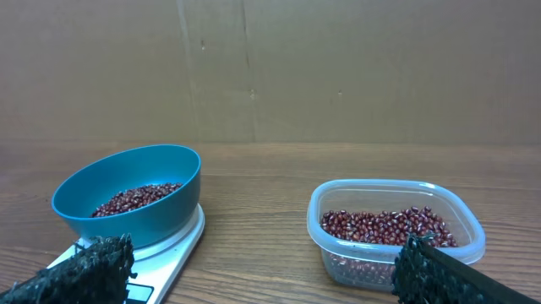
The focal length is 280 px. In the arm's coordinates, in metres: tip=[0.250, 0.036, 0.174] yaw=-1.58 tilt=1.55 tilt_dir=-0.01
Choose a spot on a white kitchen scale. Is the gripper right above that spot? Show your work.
White kitchen scale: at (161, 257)
Where the gripper would land: below the image
Offset right in the image ~ -0.136 m
Offset up in the image ~ 0.156 m
Image right, in the arm's axes = (cos(yaw), sin(yaw)) = (cos(-1.58), sin(-1.58)) = (-0.009, -1.000)
Image up, in the arm's axes = (-sin(yaw), cos(yaw)) = (1.000, -0.009)
Move = offset right * image right + offset up * image up = -0.136 * (-0.009, -1.000) + 0.156 * (1.000, -0.009) = (0.157, 0.135) m
Target = tip + move = (0.250, 0.036) + (0.157, 0.135) = (0.407, 0.171) m
Distance to move = sqrt(0.157**2 + 0.135**2) = 0.207 m
Lined up (within 0.02 m)? 0.207 >= 0.02, so no
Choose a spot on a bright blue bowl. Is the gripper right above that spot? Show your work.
Bright blue bowl: at (161, 164)
Where the gripper would land: below the image
Offset right in the image ~ -0.170 m
Offset up in the image ~ 0.284 m
Image right, in the arm's axes = (cos(yaw), sin(yaw)) = (cos(-1.58), sin(-1.58)) = (-0.009, -1.000)
Image up, in the arm's axes = (-sin(yaw), cos(yaw)) = (1.000, -0.009)
Move = offset right * image right + offset up * image up = -0.170 * (-0.009, -1.000) + 0.284 * (1.000, -0.009) = (0.286, 0.167) m
Target = tip + move = (0.250, 0.036) + (0.286, 0.167) = (0.536, 0.203) m
Distance to move = sqrt(0.286**2 + 0.167**2) = 0.331 m
Lined up (within 0.02 m)? 0.331 >= 0.02, so no
